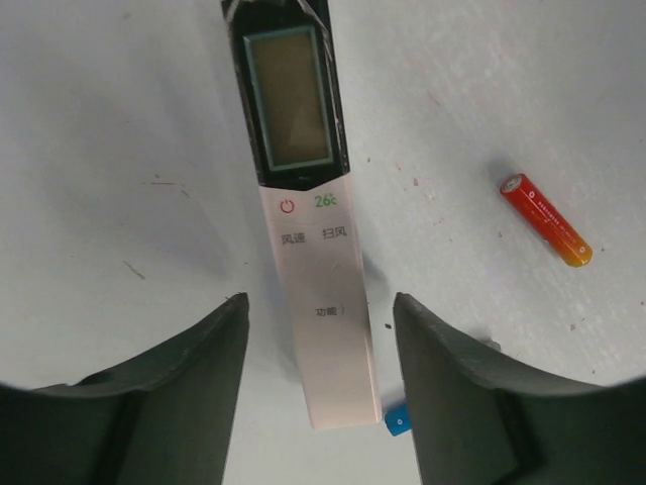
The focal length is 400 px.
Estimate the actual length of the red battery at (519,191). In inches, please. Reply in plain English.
Based on the photo, the length of the red battery at (519,191) is estimated at 1.7 in.
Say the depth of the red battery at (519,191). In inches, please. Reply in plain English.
Relative to the camera, the red battery at (519,191) sits at a depth of 5.4 in.
